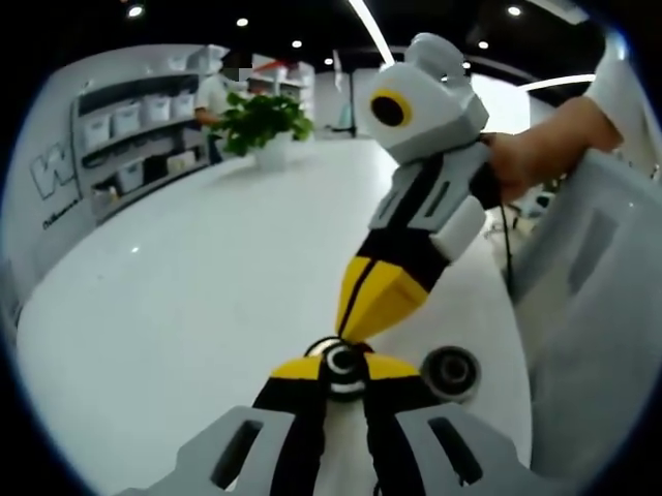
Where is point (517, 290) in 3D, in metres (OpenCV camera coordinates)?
(0.206, 0.043, 0.188)

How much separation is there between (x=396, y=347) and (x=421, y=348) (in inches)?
0.75

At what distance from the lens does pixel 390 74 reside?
9.3 centimetres

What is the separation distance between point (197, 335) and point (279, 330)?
78mm

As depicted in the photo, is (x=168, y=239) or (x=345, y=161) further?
(x=345, y=161)

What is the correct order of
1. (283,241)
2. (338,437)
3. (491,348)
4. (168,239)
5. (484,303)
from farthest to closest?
(168,239)
(283,241)
(484,303)
(491,348)
(338,437)

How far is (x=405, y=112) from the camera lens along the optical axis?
0.345ft

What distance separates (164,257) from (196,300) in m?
0.14

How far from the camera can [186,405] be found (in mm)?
100

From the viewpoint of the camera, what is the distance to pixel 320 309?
0.596ft

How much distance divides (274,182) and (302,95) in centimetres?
409.2

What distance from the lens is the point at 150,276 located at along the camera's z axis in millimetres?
222

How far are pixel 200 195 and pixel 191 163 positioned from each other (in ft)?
6.73

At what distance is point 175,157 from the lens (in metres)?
1.68

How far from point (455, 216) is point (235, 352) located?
0.17 m

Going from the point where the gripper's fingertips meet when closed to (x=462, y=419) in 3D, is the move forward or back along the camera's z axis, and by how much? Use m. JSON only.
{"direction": "back", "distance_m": 0.070}

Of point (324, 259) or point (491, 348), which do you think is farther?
point (324, 259)

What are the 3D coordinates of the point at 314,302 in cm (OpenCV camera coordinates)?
(-2.0, 4.3, 18.9)

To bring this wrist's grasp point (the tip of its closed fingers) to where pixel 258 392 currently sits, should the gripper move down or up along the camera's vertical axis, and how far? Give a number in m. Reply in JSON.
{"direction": "down", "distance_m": 0.034}

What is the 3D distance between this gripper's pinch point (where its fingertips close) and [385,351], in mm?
43

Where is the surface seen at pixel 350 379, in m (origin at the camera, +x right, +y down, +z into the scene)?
(0.007, 0.073, 0.112)

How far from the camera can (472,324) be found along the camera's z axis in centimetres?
15.4

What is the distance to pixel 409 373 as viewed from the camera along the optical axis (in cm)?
8.3

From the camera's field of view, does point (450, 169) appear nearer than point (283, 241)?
Yes

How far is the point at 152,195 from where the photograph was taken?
0.67 metres

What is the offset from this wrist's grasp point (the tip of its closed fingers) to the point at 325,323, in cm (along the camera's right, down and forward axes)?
(-1.3, -0.3, 5.3)

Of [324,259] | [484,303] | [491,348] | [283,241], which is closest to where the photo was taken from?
[491,348]
